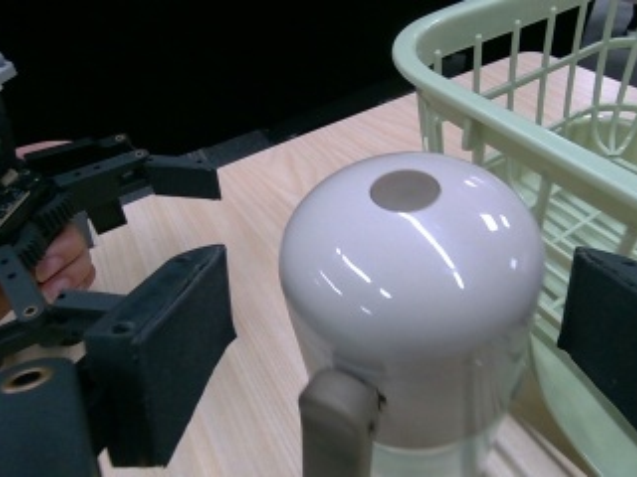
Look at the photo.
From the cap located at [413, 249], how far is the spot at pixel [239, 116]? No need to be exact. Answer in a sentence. The vector from the cap located at [413, 249] to the spot at pixel [239, 116] has a length of 49 inches.
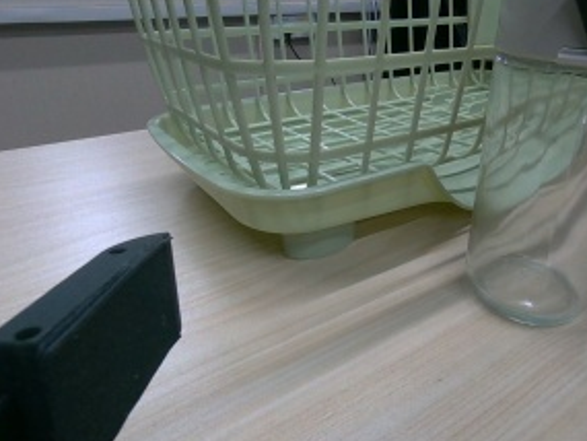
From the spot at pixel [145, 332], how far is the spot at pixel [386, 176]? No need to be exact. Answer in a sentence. The vector from the spot at pixel [145, 332] to the spot at pixel [386, 176] has a length of 7 inches.
